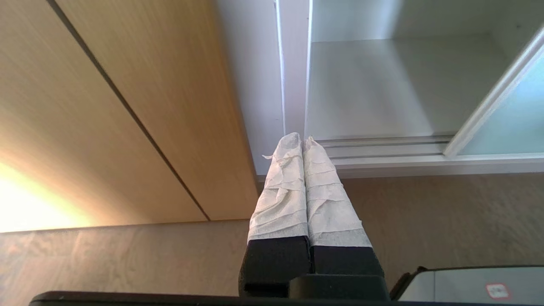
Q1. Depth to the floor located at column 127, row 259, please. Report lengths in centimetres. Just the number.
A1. 79.5

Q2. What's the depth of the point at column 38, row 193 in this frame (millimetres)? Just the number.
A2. 612

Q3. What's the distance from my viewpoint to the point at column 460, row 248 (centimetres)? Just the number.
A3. 75.7

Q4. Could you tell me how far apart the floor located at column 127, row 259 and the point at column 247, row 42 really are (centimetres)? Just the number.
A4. 70.4

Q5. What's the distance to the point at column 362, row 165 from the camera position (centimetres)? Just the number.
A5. 84.3

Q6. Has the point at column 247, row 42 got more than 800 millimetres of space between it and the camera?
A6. No.

